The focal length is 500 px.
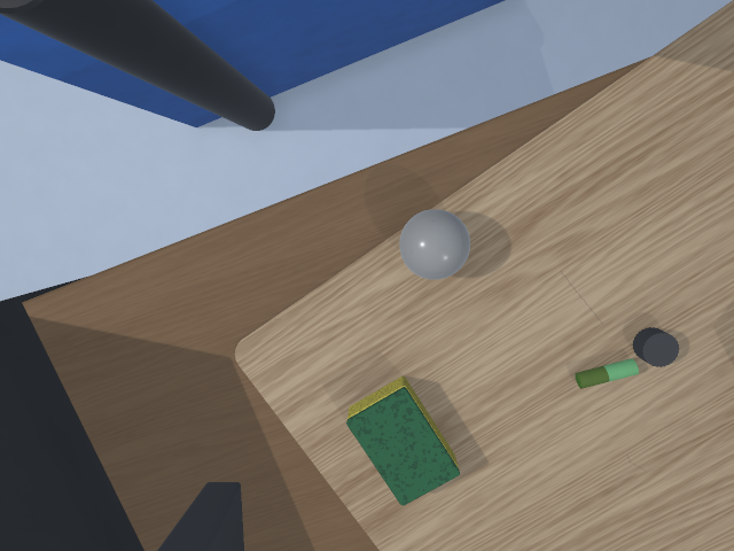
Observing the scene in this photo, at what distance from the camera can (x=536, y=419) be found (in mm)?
454

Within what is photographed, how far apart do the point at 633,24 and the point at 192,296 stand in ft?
3.70

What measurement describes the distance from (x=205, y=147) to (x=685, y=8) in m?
1.10

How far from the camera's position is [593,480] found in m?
0.46

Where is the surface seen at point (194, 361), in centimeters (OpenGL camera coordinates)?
(-15.9, -7.9, -45.8)

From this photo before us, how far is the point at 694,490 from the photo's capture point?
0.46m

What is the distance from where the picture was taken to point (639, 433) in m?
0.45

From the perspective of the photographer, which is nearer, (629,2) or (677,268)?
(677,268)

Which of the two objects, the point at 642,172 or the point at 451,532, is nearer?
the point at 642,172

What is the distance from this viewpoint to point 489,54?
1105 millimetres

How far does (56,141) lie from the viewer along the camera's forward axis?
3.842 feet

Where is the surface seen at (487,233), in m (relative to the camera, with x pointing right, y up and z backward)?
(0.104, 0.036, -0.428)

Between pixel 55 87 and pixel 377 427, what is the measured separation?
1.17 meters

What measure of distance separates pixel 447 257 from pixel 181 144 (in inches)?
38.24

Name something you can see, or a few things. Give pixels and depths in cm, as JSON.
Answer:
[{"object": "cap", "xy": [655, 347], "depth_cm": 42.1}, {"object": "ball", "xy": [435, 243], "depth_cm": 37.4}, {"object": "battery", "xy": [607, 373], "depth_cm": 43.0}, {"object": "sponge", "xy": [403, 441], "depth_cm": 42.7}]

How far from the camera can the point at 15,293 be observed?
123.6 centimetres

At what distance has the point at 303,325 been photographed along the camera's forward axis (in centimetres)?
44.7

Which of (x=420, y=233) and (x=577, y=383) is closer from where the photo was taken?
(x=420, y=233)
